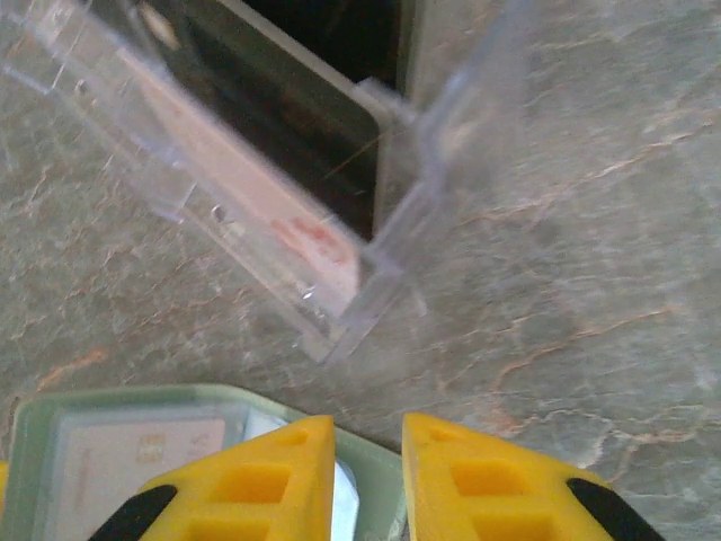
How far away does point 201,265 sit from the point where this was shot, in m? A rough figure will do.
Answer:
About 0.19 meters
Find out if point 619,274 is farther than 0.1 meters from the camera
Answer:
Yep
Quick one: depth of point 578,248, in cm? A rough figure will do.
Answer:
About 15 centimeters
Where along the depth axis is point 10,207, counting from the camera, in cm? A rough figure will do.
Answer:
About 23 centimeters
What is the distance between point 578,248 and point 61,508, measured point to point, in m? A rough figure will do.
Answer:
About 0.20 meters
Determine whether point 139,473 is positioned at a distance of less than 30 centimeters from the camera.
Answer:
Yep
